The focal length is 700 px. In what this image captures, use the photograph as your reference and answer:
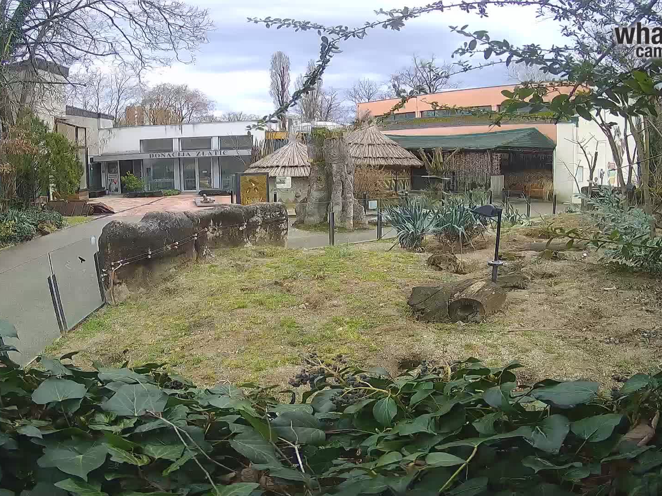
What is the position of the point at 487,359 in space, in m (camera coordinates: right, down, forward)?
(1.14, 0.82, 5.21)

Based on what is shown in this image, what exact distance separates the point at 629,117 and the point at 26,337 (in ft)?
18.4

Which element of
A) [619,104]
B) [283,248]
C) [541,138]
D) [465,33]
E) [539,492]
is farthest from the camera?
[541,138]

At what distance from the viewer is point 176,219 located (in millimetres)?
9600

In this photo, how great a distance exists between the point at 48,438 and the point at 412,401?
800mm

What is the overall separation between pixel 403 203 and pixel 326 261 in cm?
368

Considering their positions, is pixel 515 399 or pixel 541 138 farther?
pixel 541 138

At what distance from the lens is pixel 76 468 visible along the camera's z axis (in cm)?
134

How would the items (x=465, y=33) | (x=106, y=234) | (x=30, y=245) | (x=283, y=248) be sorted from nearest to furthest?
(x=465, y=33) < (x=106, y=234) < (x=283, y=248) < (x=30, y=245)

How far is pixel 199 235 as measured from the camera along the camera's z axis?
10476 mm

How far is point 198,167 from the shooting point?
124 feet

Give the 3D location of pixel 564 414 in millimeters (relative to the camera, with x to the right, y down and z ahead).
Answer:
(496, 356, 1524)

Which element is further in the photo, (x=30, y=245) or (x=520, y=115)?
(x=30, y=245)

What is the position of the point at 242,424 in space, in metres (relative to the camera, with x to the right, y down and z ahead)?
(-0.20, 0.39, 1.55)

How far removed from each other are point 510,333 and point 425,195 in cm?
892

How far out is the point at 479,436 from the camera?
57.5 inches

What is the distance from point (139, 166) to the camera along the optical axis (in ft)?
125

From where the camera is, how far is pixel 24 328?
620 centimetres

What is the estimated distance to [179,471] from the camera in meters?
1.44

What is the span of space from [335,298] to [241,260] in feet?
10.7

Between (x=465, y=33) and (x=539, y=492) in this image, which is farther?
(x=465, y=33)

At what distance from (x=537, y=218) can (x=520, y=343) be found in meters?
11.7

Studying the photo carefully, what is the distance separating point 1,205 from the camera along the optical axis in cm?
1806
